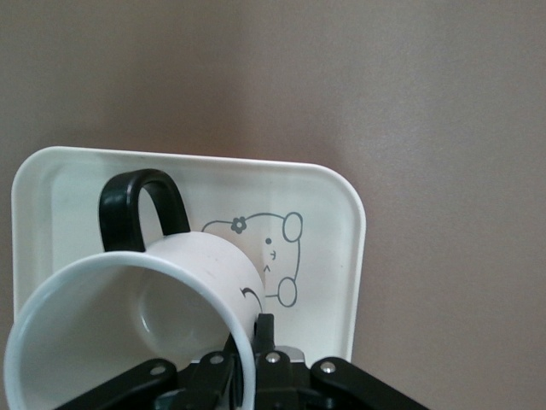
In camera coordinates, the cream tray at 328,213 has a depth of 196 mm.
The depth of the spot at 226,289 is 138 mm.
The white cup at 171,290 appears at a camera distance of 208 mm.
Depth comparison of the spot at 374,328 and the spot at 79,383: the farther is the spot at 374,328.
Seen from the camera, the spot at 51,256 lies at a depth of 222 mm.
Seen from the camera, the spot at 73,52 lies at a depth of 205 mm.
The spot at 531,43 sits 173 mm from the camera.
